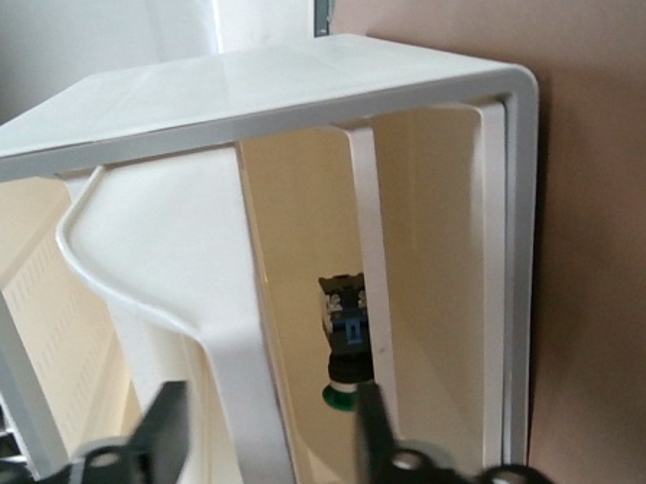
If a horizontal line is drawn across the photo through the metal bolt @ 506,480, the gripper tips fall above it.
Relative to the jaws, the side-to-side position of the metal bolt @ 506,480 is 0.050 m right.
